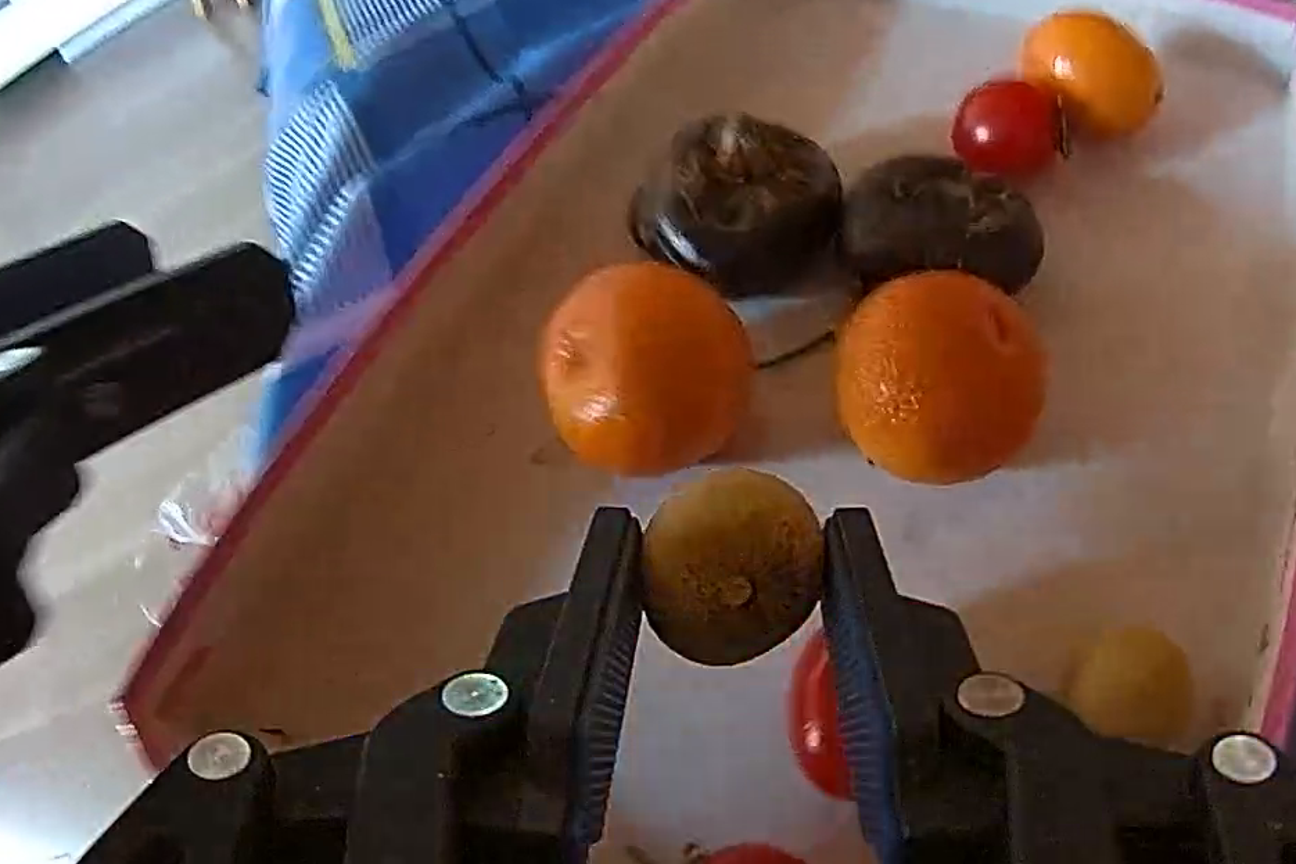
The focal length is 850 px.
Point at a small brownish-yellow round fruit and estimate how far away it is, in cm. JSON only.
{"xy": [735, 573], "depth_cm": 10.6}
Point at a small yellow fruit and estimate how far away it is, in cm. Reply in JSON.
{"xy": [1133, 680], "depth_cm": 11.3}
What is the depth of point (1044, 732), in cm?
7.0
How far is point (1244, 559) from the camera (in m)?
0.138
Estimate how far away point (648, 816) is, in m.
0.130
